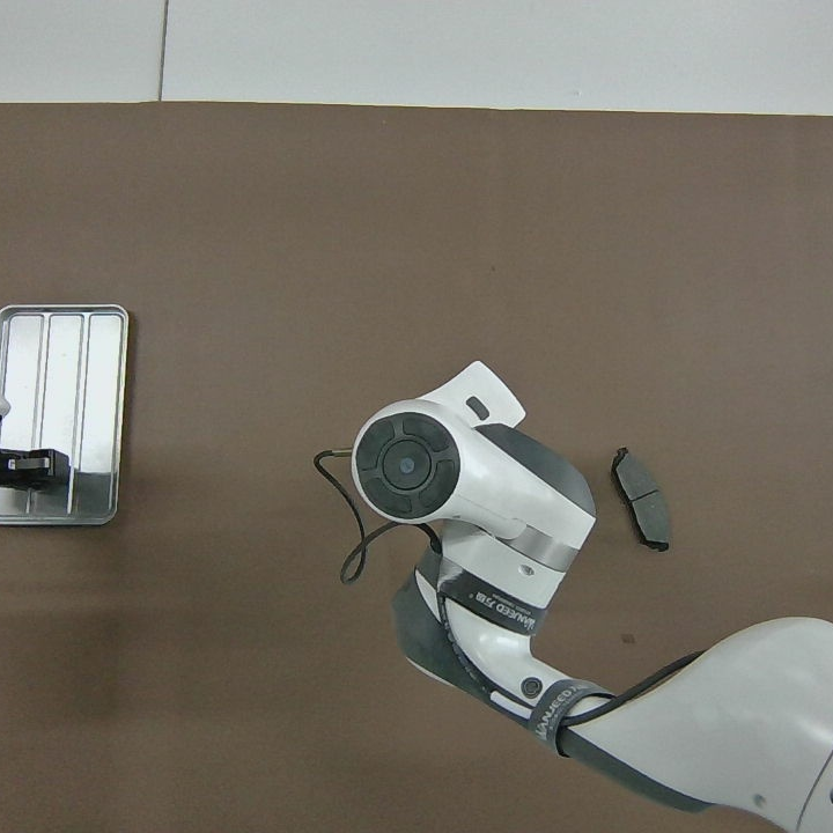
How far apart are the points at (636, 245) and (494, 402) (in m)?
0.34
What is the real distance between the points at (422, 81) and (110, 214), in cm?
39.2
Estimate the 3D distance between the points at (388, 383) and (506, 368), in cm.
13.3
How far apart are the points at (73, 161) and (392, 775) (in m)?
0.78
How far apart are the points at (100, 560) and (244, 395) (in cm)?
23.2
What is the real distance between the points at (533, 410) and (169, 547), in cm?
42.2
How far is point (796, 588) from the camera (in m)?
0.86
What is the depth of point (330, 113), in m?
0.93
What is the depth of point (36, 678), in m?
0.83
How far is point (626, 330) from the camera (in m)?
0.90
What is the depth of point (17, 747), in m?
0.82
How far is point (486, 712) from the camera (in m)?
0.84
